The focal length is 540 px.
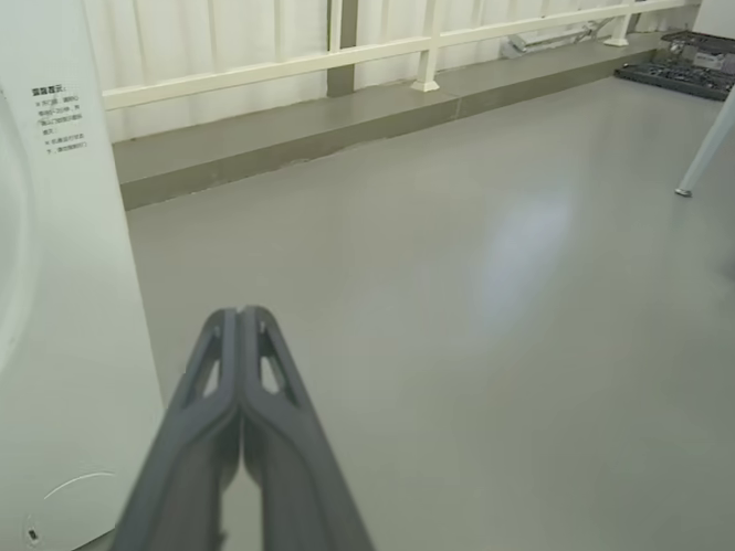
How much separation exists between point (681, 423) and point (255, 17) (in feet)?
3.870

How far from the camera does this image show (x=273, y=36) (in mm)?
1360

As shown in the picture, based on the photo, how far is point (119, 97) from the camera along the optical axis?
1090 mm

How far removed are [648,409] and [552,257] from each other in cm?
36.5

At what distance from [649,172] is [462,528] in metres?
1.133

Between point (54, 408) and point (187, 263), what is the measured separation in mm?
608

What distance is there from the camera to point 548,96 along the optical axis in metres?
1.961

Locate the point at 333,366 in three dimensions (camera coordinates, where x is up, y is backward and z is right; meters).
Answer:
(-0.134, -0.824, -0.053)

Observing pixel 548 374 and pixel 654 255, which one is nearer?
pixel 548 374

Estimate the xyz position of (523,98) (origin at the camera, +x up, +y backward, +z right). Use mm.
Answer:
(582, -1888, 504)

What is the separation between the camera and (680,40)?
2.436 m

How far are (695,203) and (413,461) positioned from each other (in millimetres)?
992

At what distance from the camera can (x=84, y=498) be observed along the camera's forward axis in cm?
50.5

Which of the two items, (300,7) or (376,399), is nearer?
(376,399)

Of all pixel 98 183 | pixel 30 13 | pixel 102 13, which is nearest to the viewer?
pixel 30 13

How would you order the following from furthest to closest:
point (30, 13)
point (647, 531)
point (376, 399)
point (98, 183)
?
1. point (376, 399)
2. point (647, 531)
3. point (98, 183)
4. point (30, 13)

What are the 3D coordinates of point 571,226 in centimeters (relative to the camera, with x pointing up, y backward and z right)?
(10.1, -121.4, 40.9)

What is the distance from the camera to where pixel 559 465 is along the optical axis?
0.725 metres

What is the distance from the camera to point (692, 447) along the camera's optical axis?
772 millimetres

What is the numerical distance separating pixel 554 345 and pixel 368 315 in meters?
0.279

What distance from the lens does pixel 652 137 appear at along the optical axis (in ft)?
5.505

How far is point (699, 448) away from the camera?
0.770 metres

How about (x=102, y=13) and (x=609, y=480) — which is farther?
(x=102, y=13)
